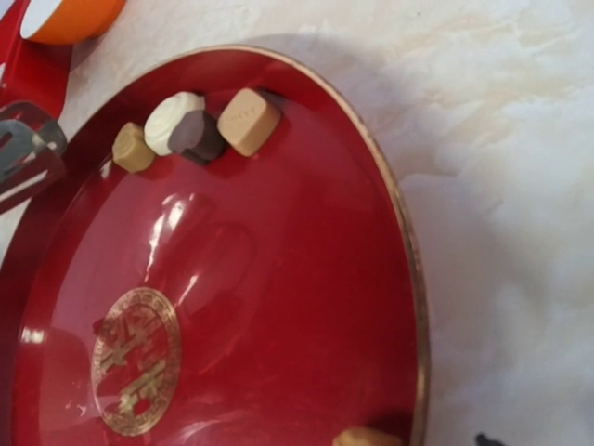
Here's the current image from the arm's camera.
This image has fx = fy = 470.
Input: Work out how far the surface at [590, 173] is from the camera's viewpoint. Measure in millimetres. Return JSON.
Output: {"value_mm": 124}
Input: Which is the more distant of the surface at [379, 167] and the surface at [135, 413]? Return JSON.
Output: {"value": "surface at [135, 413]"}
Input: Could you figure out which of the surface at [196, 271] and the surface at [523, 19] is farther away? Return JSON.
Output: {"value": "surface at [196, 271]"}
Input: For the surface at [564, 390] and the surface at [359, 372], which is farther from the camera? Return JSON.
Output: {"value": "surface at [359, 372]"}
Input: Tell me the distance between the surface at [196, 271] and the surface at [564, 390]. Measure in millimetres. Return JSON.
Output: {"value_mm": 150}
